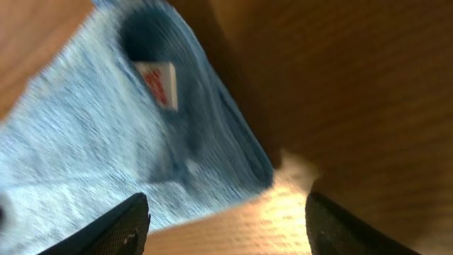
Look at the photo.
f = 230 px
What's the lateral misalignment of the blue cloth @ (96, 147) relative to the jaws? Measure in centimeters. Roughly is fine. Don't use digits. left by eight centimetres
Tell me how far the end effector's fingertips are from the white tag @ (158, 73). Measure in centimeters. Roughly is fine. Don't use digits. seven centimetres
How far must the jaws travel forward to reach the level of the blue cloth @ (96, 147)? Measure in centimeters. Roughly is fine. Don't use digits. five centimetres
